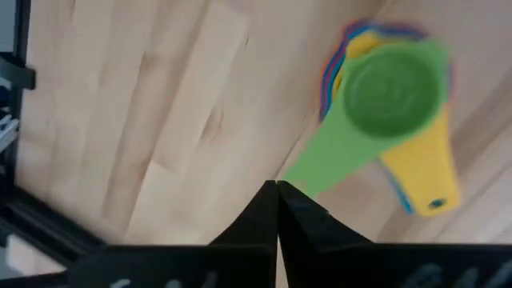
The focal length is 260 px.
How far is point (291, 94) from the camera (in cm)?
24.3
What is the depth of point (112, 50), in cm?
27.8
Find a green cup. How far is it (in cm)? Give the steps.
Location: (388, 102)
Opposite edges: (343, 80), (385, 149)
Apparent size = sqrt((385 - 343)^2 + (149 - 80)^2) = 81 px
True size: about 5.3 cm
Distance from the camera = focal length * true size / apparent size = 260 * 5.3 / 81 = 17.0 cm
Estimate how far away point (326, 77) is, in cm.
23.1
